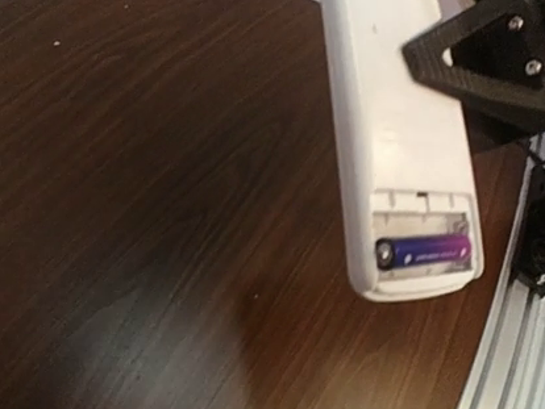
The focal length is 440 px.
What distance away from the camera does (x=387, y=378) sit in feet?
1.07

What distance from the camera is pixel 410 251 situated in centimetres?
13.4

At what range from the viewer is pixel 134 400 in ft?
0.91

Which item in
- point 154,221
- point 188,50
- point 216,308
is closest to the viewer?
point 216,308

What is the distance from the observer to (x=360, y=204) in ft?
0.43

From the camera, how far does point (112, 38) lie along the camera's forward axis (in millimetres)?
463

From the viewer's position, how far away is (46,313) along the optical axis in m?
0.29

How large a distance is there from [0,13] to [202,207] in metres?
0.38

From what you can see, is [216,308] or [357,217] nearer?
[357,217]

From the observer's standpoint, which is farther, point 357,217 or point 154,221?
point 154,221

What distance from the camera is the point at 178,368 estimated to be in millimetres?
297

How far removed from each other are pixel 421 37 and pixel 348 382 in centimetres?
26.2

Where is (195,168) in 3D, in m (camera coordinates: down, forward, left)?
(-0.032, 0.393, 0.069)

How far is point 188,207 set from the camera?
1.214ft

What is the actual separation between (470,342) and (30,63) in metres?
0.53

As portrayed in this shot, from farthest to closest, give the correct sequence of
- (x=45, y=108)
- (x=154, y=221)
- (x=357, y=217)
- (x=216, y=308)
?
(x=45, y=108) → (x=154, y=221) → (x=216, y=308) → (x=357, y=217)

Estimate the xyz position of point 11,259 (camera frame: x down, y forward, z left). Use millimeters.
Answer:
(41, 306, 206)

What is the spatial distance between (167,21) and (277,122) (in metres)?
0.20

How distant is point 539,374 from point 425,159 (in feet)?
1.14

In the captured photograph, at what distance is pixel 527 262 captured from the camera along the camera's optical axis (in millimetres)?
416

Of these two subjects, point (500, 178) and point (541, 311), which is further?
point (500, 178)

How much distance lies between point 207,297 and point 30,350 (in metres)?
0.14

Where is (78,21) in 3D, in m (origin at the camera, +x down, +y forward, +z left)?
(-0.220, 0.470, 0.235)
